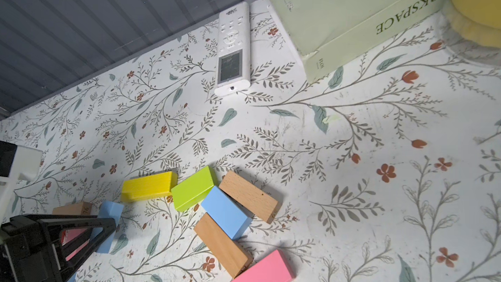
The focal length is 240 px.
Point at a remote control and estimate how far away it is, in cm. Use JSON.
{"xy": [233, 74], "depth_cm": 33.6}
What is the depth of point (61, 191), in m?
0.430
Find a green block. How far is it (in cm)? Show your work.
Position in the image: (190, 191)
Edge pixels: (174, 202), (215, 176)
Size in the image = sqrt((215 - 174)**2 + (202 - 176)**2) = 49 px
Actual size ~ 6.3 cm
Distance from the camera = focal length * actual size / size in the image = 240 * 6.3 / 49 = 30.9 cm
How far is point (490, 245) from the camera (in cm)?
18.5
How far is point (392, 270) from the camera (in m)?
0.203
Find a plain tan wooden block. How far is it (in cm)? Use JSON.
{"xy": [233, 257], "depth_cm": 25.0}
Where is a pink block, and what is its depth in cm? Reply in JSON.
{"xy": [268, 276], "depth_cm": 22.8}
